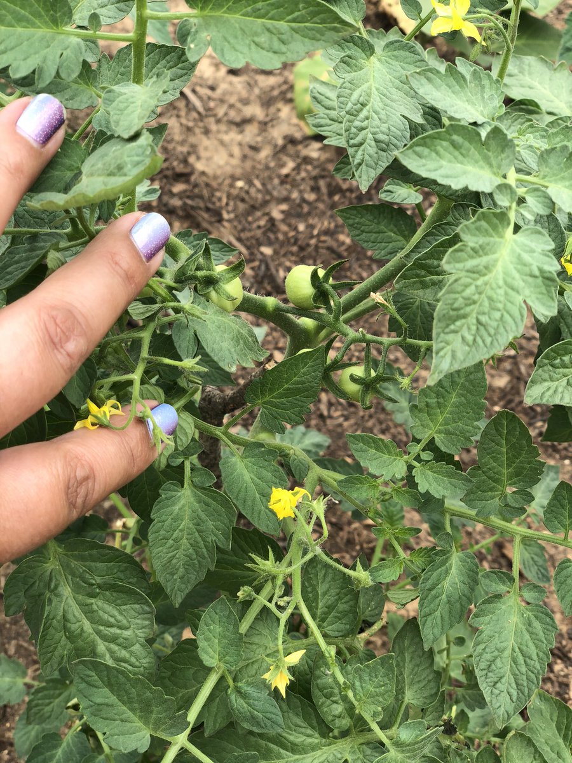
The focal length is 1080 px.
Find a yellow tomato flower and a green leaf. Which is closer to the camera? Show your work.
Yellow tomato flower: at (99, 414), depth ≈ 26.7 cm
Green leaf: at (492, 290), depth ≈ 22.5 cm
Comparison: 22.5 < 26.7
Answer: green leaf
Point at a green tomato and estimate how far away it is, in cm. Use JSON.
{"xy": [231, 289], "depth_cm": 28.1}
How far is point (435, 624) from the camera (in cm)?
27.9
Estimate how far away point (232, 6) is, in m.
0.232
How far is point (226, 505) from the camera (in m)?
0.284
